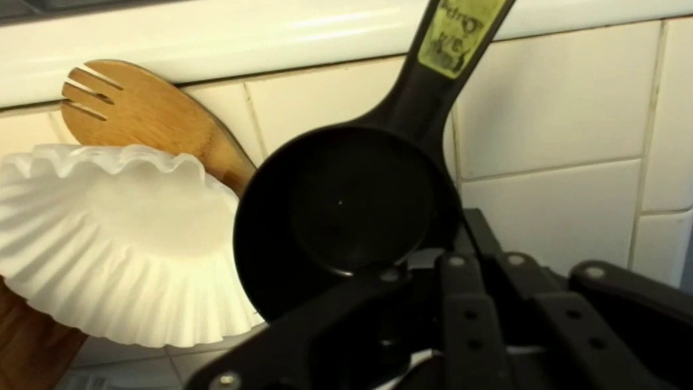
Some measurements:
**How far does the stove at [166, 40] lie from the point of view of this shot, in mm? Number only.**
261

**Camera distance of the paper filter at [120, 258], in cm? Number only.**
31.0

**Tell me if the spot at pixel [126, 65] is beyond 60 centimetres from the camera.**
No

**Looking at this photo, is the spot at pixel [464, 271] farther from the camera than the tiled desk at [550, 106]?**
No

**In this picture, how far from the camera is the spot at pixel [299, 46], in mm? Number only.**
259

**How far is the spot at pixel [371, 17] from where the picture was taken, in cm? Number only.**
25.0

